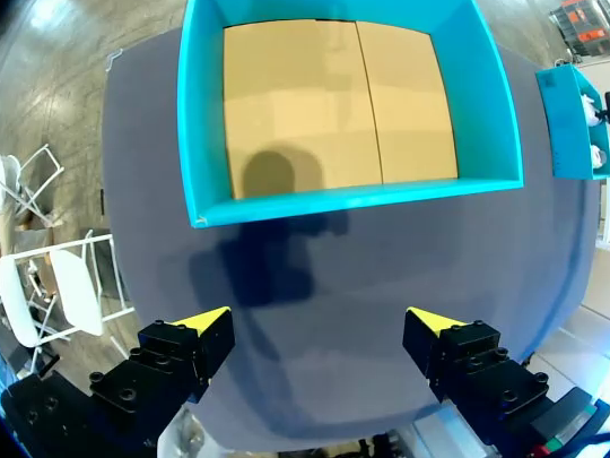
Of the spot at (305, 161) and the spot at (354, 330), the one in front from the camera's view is the spot at (305, 161).
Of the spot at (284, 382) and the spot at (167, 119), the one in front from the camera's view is the spot at (167, 119).
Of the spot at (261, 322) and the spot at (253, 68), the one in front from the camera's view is the spot at (253, 68).
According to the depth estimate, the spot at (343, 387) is 40.1 cm from the camera.
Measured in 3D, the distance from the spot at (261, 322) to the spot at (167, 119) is 34.7 cm.
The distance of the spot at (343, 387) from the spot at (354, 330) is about 14.9 cm.
